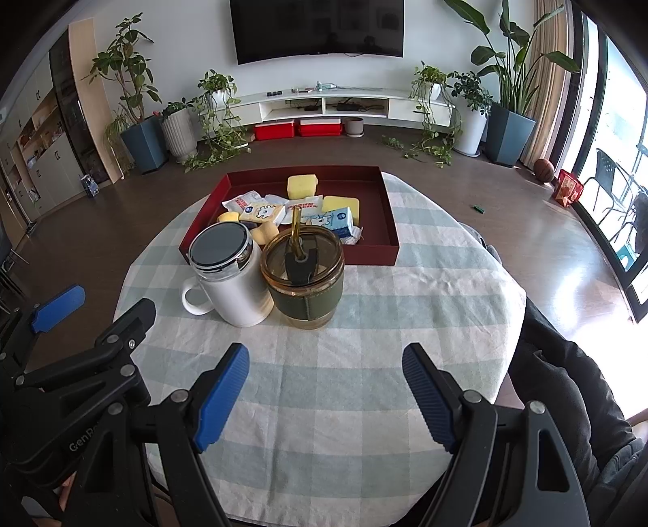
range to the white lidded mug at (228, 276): 9.7 inches
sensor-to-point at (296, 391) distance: 10.5 inches
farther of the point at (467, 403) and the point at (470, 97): The point at (470, 97)
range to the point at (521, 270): 37.3 inches
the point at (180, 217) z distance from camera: 19.2 inches
